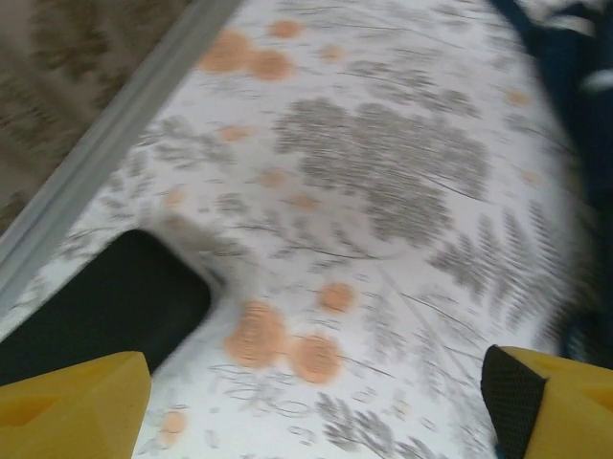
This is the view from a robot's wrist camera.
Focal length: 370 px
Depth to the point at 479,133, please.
roughly 0.273 m
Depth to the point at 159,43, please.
roughly 0.352 m
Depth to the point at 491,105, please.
roughly 0.281 m
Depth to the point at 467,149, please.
roughly 0.269 m
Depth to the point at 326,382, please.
roughly 0.219 m
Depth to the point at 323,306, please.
roughly 0.233 m
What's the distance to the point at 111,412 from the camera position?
roughly 0.078 m
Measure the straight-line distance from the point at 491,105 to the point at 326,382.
roughly 0.233 m
